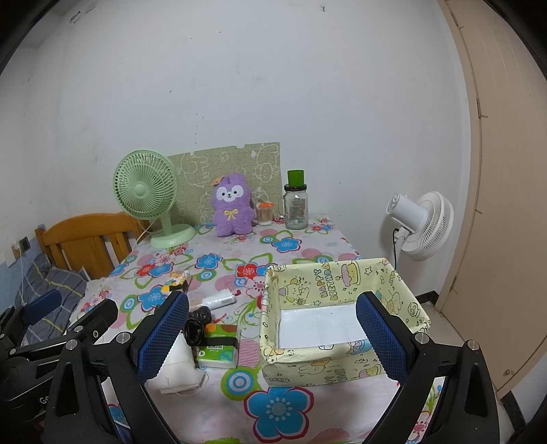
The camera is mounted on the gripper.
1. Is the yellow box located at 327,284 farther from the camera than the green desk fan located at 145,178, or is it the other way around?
the green desk fan
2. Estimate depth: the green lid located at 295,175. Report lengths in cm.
61.8 centimeters
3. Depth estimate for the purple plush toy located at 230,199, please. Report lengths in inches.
26.1 inches
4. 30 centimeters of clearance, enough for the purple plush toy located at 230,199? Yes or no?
yes
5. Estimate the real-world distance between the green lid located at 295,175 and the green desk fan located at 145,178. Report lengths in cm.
44.0 centimeters
